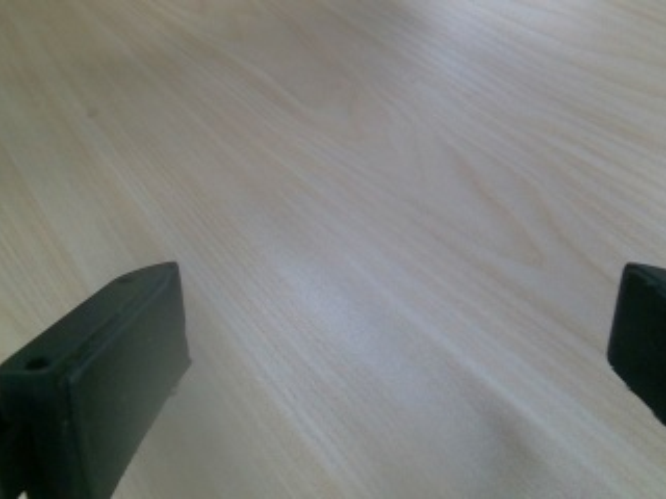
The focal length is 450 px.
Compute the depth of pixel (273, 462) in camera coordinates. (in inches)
5.5 inches
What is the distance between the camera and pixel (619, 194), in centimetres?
17.6 centimetres
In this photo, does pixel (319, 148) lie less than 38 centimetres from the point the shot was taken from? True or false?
true
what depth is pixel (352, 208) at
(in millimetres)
186 millimetres
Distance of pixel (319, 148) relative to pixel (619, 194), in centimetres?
12.7 centimetres
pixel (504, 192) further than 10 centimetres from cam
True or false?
true
